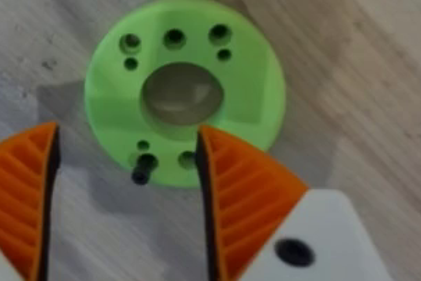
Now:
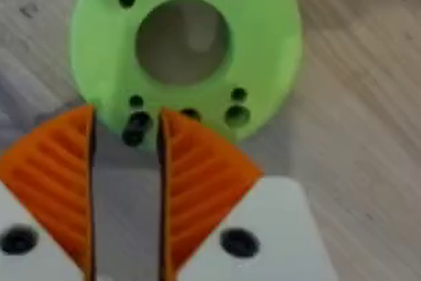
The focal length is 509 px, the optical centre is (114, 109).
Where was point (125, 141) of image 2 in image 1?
[134, 179]
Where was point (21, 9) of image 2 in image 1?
[43, 63]
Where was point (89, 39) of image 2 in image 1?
[99, 95]
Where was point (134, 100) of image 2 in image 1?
[141, 144]
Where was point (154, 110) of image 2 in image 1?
[160, 151]
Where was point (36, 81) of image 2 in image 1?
[58, 121]
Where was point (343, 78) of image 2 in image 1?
[327, 120]
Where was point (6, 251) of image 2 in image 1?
on the gripper
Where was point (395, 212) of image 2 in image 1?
[375, 231]
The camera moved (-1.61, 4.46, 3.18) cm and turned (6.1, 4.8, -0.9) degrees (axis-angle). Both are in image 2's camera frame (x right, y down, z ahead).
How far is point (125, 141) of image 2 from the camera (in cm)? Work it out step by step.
Same point in image 1: (134, 179)
Lens distortion: small
Without the rotation = (134, 179) rotated by (-6.1, -4.8, 0.9) degrees = (90, 235)
Disparity in y = 235 - 141 = 94 px
Pixels from centre = 235 - 109 = 126 px
Depth = (focal length * move down - pixels from centre * move ahead) / disparity = (509 * 4.46 - 126 * 3.18) / 94 = (2270.14 - 400.68) / 94 = 1869.46 / 94 = 19.9 cm
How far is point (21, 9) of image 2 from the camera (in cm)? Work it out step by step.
Same point in image 1: (43, 63)
Lens distortion: small
Without the rotation = (43, 63) rotated by (-6.1, -4.8, 0.9) degrees = (0, 116)
Disparity in y = 116 - 9 = 107 px
Pixels from centre = 116 - 109 = 7 px
Depth = (focal length * move down - pixels from centre * move ahead) / disparity = (509 * 4.46 - 7 * 3.18) / 107 = (2270.14 - 22.26) / 107 = 2247.88 / 107 = 21.0 cm
